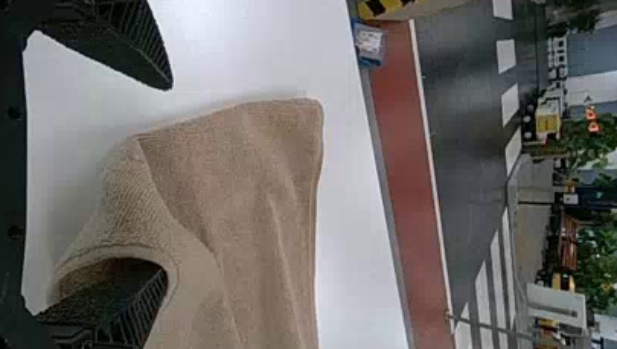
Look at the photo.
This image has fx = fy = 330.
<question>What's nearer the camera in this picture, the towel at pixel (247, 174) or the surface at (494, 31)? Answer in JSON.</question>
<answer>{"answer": "towel at pixel (247, 174)"}</answer>
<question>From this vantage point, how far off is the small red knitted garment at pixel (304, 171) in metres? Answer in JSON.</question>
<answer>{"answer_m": null}</answer>
